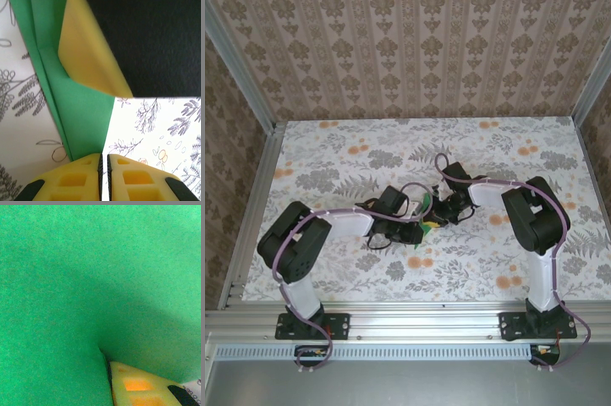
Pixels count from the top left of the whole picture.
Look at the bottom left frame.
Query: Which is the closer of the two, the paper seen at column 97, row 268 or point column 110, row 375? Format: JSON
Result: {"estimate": "paper seen at column 97, row 268"}
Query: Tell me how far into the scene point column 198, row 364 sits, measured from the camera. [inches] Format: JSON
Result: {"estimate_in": 2.0}
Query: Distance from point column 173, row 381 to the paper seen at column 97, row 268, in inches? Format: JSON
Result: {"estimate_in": 2.1}
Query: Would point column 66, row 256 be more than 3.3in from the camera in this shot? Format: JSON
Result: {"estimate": false}
